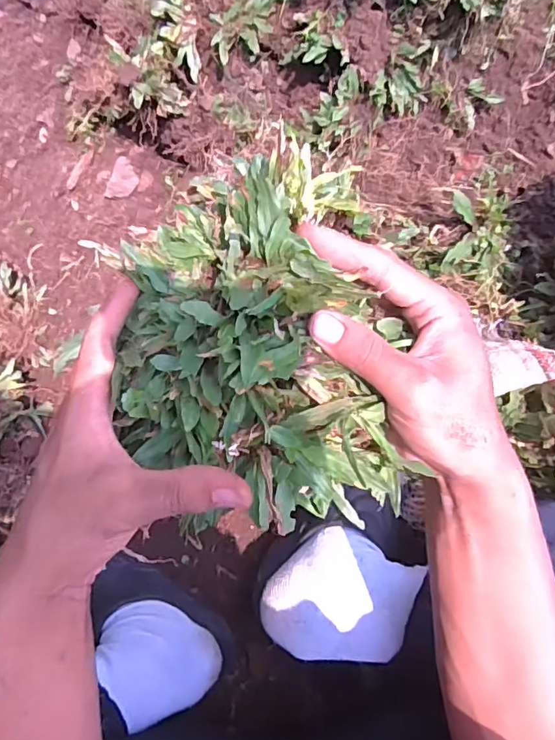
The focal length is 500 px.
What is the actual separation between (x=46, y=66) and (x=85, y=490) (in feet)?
2.23

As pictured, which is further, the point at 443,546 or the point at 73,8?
the point at 73,8

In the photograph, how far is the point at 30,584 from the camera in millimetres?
240

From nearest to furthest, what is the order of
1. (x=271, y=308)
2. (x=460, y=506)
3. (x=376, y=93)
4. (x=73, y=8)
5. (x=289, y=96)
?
(x=271, y=308)
(x=460, y=506)
(x=376, y=93)
(x=289, y=96)
(x=73, y=8)

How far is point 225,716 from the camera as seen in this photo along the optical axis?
0.56 m

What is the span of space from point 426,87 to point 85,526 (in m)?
0.53

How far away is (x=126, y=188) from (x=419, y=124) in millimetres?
347

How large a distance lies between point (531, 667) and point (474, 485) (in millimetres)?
110

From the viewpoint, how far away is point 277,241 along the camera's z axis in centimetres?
26.1

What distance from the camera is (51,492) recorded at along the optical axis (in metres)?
0.25

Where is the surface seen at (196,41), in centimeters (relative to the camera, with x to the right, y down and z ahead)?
(-8.7, -35.2, 52.4)

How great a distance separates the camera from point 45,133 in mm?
657

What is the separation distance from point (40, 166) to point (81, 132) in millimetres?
77

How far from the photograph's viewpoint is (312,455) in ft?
0.91

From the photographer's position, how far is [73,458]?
0.825 feet

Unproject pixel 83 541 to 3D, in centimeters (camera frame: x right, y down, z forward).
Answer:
(-8.9, 7.9, 23.6)

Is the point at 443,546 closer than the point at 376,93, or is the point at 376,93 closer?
the point at 443,546

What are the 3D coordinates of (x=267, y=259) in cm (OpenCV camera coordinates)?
(-0.5, -5.9, 26.7)

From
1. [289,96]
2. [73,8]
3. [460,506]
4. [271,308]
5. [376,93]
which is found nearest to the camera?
[271,308]

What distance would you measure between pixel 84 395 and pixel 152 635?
32.7 cm

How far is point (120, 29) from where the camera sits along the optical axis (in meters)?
0.53

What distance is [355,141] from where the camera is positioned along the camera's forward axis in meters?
0.52

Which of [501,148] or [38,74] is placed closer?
[501,148]
